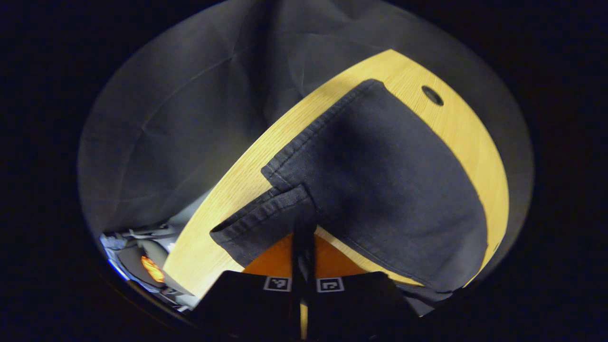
**Question:** Which object, the spot at <233, 277> or the spot at <266, 246>, has more distance to the camera?
**Answer:** The spot at <266, 246>

**Question:** From where this photo was taken, how far away is the spot at <343, 188>?
**Answer:** Around 14.8 cm

**Question:** camera to the spot at <226, 230> distance pls
**Answer:** Around 13.6 cm

**Question:** Compute the depth of the spot at <304, 233> in camera coordinates.
**Answer:** Around 14.0 cm

**Question:** Report the depth value at the spot at <246, 180>.
**Answer:** Around 15.2 cm

**Question:** Say the depth of the spot at <283, 202>.
**Answer:** Around 14.4 cm

**Question:** Tell me how far it is between the spot at <226, 230> and the spot at <246, 180>.
**Answer:** Around 6.6 cm

